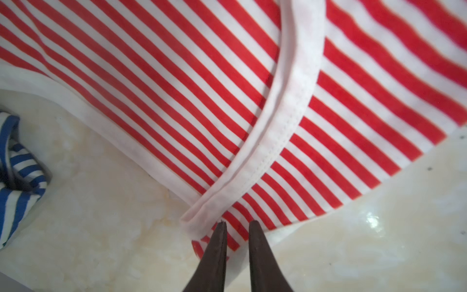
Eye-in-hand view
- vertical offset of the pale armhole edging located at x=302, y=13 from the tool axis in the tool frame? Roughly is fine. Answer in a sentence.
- Nudge it 4 in up.
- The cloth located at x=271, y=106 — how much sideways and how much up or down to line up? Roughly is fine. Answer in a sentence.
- Jog 1 in right and 3 in up.
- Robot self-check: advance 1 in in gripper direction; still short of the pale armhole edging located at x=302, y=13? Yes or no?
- no
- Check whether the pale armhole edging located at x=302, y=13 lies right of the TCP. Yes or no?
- yes
